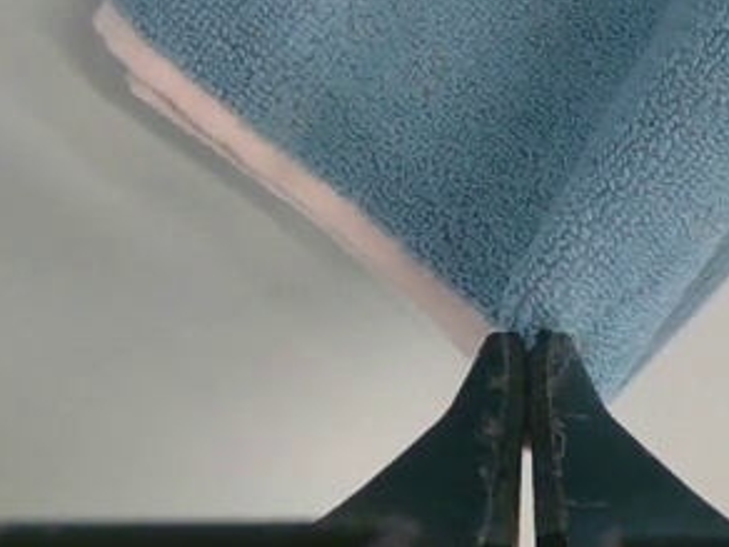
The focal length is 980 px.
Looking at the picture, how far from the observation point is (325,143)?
0.172 meters

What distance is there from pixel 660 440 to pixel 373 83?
100 mm

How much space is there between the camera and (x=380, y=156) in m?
0.172

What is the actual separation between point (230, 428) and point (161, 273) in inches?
1.32

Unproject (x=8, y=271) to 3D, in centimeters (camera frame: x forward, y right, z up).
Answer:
(18.0, -6.2, 0.1)

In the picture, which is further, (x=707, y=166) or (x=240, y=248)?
(x=240, y=248)

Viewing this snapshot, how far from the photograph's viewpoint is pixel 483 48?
171mm

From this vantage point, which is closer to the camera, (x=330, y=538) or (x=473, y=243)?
(x=330, y=538)

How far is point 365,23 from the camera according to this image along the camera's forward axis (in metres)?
0.170

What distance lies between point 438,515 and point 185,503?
0.412ft

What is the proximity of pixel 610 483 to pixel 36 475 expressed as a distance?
0.136 m

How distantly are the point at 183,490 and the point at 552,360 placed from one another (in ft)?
0.318

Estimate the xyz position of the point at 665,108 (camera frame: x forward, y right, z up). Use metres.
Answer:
(0.151, 0.049, 0.027)

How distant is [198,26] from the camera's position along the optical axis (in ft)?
0.548

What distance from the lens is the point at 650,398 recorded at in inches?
7.92

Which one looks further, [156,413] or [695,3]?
[156,413]

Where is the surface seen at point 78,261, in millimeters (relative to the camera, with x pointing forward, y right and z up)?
(181, -50, 2)

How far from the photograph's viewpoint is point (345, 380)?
19.2 cm

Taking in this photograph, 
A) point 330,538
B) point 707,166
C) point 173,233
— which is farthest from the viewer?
point 173,233

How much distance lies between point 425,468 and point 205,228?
3.91 inches

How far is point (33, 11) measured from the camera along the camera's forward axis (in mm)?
168

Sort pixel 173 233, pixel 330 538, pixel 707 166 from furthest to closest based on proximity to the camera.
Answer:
pixel 173 233 → pixel 707 166 → pixel 330 538

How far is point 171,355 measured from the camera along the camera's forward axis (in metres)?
0.188
